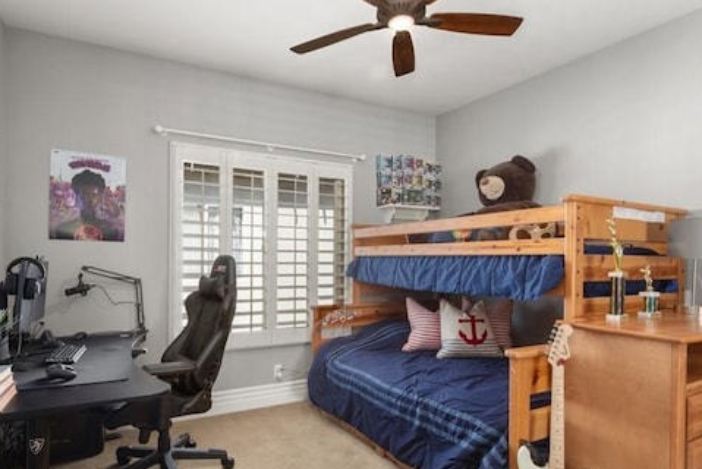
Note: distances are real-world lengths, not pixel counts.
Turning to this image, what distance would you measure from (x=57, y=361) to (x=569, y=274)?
2.38 metres

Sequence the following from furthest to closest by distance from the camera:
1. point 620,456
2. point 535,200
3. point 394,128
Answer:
point 394,128
point 535,200
point 620,456

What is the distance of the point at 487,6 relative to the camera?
256 cm

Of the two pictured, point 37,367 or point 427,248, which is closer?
point 37,367

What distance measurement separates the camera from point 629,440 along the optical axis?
161 cm

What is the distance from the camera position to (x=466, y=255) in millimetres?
2681

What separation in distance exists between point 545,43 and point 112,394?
10.3ft

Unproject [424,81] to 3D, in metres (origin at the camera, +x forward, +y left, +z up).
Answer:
(3.60, -0.57, 1.20)

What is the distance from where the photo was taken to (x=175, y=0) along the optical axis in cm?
247

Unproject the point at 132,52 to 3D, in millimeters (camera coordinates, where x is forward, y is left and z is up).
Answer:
(3086, 1529, 1264)

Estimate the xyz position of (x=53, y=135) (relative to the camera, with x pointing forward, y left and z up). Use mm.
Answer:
(2805, 1932, 635)

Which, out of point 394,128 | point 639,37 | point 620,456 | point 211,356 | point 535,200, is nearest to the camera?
point 620,456

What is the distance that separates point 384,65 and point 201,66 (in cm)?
136

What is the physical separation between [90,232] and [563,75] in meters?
3.49

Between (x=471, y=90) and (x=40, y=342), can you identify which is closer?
(x=40, y=342)

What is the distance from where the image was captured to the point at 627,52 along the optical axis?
2.95m

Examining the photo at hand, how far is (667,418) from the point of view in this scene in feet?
4.94

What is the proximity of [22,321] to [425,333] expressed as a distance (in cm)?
243

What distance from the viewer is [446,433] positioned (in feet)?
6.88

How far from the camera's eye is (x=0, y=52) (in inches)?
104

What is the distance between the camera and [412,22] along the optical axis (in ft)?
6.96

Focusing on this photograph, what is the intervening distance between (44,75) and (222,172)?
125cm

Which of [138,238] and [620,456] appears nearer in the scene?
[620,456]
